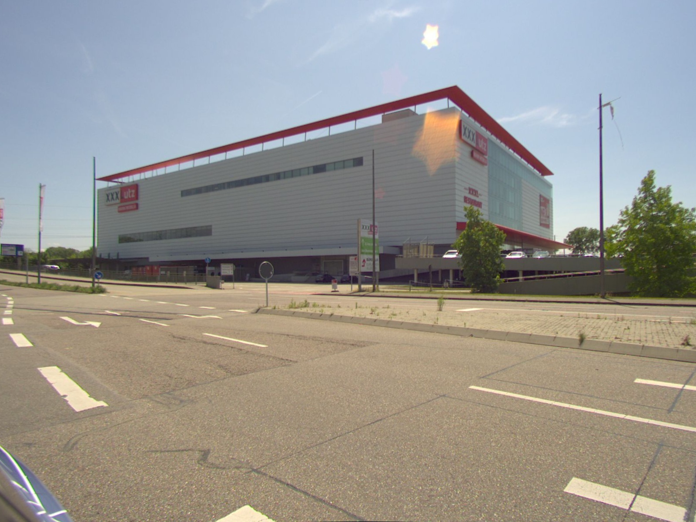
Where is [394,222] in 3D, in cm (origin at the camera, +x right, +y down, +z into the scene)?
(808, -646, 7449)

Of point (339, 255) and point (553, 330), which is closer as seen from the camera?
point (553, 330)

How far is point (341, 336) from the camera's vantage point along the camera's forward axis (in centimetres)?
1118

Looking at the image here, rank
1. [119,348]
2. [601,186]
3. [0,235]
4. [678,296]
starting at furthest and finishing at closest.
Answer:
[0,235]
[678,296]
[601,186]
[119,348]

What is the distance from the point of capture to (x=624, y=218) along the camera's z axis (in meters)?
27.3

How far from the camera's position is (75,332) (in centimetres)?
1319

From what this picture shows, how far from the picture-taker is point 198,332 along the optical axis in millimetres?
12841

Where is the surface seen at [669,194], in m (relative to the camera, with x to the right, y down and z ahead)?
(20.10, -4.04, 26.26)

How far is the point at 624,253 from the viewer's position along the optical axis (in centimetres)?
2703

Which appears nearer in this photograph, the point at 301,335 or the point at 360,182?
the point at 301,335

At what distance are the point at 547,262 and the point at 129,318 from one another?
37.5 meters

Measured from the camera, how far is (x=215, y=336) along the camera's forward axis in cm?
1198

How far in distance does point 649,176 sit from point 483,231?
11027 millimetres

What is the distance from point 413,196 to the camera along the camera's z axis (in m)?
72.5

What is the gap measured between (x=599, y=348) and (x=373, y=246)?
29.7 m

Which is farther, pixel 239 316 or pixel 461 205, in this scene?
pixel 461 205

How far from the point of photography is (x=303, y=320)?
1456 centimetres

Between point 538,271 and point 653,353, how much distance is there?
38.5 m

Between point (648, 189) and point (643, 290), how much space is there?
19.9ft

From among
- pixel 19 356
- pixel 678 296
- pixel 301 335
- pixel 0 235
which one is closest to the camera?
pixel 19 356

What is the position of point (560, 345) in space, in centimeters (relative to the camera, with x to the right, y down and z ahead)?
(411, 158, 821)

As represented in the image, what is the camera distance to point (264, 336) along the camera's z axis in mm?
11563

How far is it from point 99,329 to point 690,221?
3080 centimetres
